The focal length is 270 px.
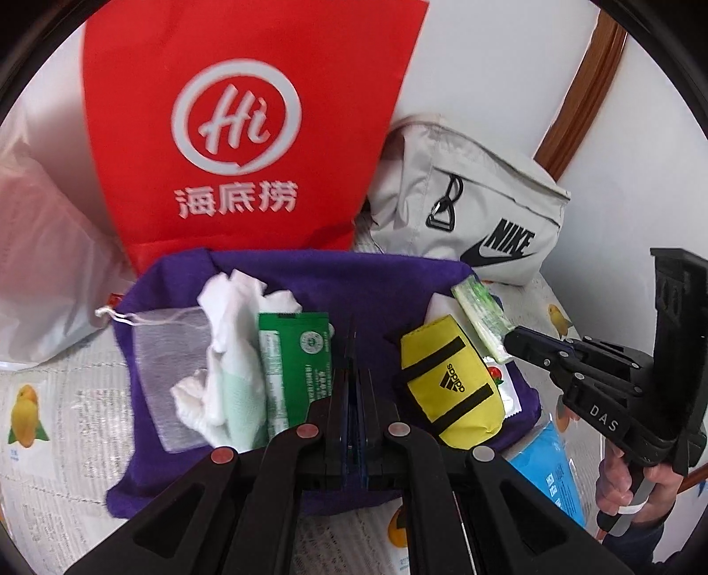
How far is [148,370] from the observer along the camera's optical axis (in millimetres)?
144

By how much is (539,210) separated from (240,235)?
0.374 metres

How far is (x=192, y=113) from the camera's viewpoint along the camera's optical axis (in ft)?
0.379

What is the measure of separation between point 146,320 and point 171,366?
0.038 m

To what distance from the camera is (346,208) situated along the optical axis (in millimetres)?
227

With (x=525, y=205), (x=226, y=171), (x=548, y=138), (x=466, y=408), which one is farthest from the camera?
(x=548, y=138)

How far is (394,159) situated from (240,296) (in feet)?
0.717

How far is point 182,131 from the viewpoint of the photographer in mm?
122

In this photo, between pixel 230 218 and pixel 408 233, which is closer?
pixel 230 218

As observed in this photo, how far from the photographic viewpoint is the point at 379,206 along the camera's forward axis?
287 millimetres

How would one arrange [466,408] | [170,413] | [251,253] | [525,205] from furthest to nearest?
[525,205]
[251,253]
[466,408]
[170,413]

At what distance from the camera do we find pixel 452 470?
64 mm

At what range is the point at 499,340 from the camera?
0.180 m

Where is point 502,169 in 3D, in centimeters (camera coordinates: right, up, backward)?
(17.9, 16.2, -25.3)

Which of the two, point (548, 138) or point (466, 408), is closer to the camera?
point (466, 408)

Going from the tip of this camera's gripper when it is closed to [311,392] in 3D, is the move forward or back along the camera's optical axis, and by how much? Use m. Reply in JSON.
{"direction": "forward", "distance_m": 0.056}

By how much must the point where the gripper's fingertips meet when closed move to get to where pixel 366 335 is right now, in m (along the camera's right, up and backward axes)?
(0.016, 0.009, -0.118)

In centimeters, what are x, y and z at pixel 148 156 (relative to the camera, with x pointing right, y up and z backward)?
(-13.6, 10.3, -12.5)

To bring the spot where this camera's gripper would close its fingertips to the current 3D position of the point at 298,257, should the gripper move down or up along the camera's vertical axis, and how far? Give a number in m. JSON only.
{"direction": "up", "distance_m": 0.080}

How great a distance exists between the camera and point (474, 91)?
0.911 feet

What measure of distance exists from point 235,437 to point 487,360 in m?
0.206

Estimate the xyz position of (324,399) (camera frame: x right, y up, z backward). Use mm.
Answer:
(-9, -34, -98)

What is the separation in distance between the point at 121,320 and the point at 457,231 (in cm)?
32.6

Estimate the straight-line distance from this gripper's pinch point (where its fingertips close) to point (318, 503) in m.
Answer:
0.086

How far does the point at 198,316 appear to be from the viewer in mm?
195

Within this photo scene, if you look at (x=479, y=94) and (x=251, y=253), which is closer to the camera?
(x=251, y=253)

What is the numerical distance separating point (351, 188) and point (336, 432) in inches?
7.51
